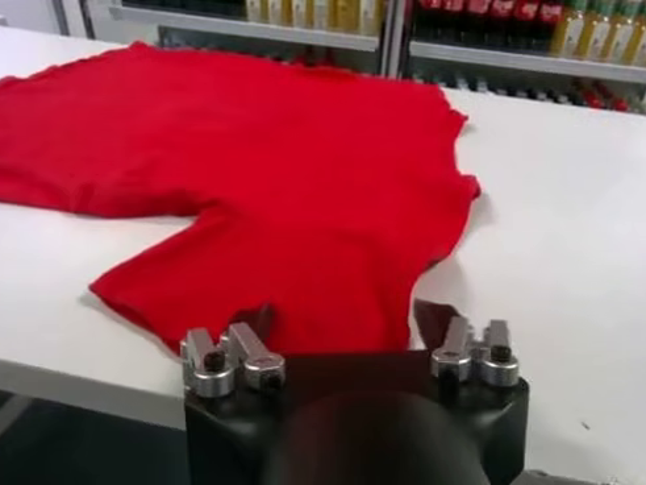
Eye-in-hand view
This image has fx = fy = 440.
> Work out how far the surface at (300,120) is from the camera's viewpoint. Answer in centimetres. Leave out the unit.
46.6
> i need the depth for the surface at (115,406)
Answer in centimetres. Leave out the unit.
20.7
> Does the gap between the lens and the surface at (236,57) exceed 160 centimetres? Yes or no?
no
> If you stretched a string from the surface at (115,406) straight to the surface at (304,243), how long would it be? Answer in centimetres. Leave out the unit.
13.7
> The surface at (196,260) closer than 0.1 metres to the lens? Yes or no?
no
